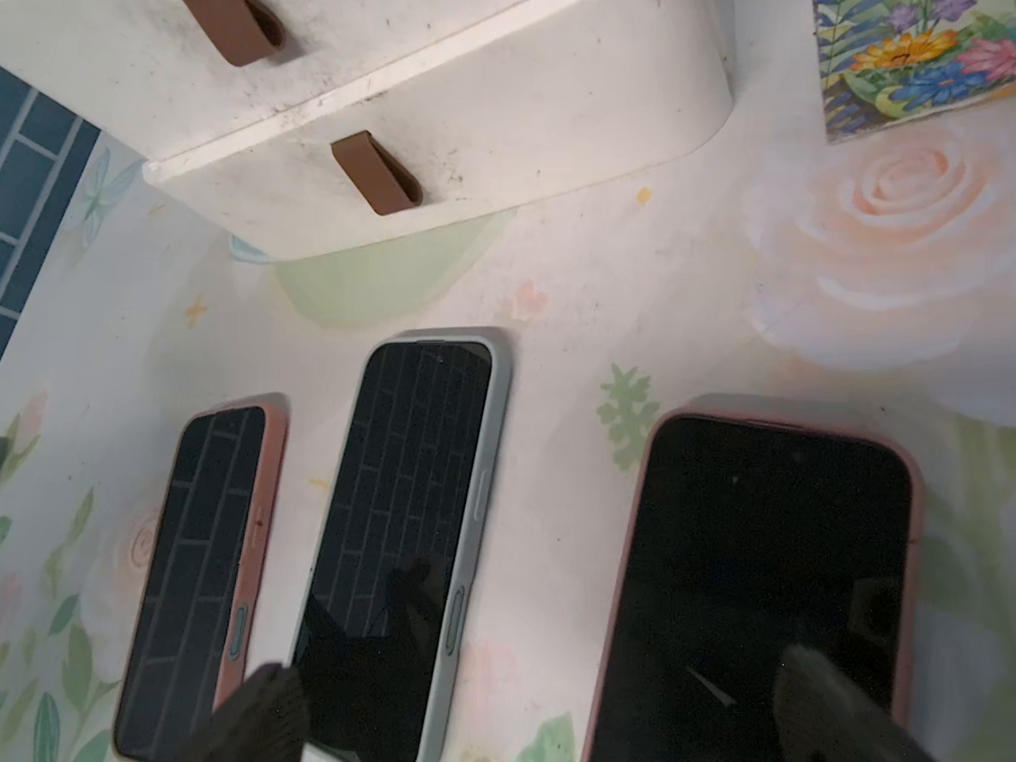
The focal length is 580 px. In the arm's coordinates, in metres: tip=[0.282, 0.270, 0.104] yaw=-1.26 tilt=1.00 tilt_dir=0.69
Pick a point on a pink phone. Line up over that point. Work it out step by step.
Pink phone: pixel (777, 523)
Where the gripper would land: (680, 666)
Error right in the image ≈ 0.031 m
Error up in the image ≈ 0.034 m
Image right, in the arm's axes = (cos(yaw), sin(yaw)) = (cos(-1.26), sin(-1.26)) = (0.306, -0.952)
Image up, in the arm's axes = (-sin(yaw), cos(yaw)) = (0.952, 0.306)
Move = error right * image right + error up * image up = 0.031 * (0.306, -0.952) + 0.034 * (0.952, 0.306) = (0.042, -0.019) m
Goal = tip + move = (0.282, 0.270) + (0.042, -0.019) = (0.324, 0.251) m
Distance to move = sqrt(0.042^2 + (-0.019)^2) = 0.046 m
Lined up already (within 0.02 m)? 0.046 >= 0.02, so no
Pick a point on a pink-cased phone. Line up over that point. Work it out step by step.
Pink-cased phone: pixel (685, 412)
Where the gripper would land: (680, 666)
Error right in the image ≈ 0.009 m
Error up in the image ≈ 0.068 m
Image right, in the arm's axes = (cos(yaw), sin(yaw)) = (cos(-1.26), sin(-1.26)) = (0.306, -0.952)
Image up, in the arm's axes = (-sin(yaw), cos(yaw)) = (0.952, 0.306)
Move = error right * image right + error up * image up = 0.009 * (0.306, -0.952) + 0.068 * (0.952, 0.306) = (0.067, 0.012) m
Goal = tip + move = (0.282, 0.270) + (0.067, 0.012) = (0.349, 0.282) m
Distance to move = sqrt(0.067^2 + 0.012^2) = 0.068 m
Lined up already (within 0.02 m)? 0.068 >= 0.02, so no
